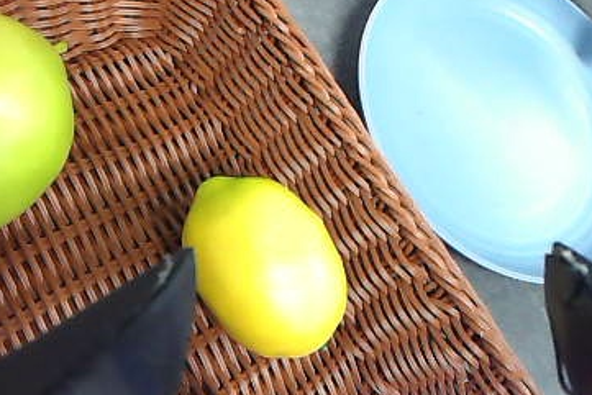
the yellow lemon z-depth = 278 mm
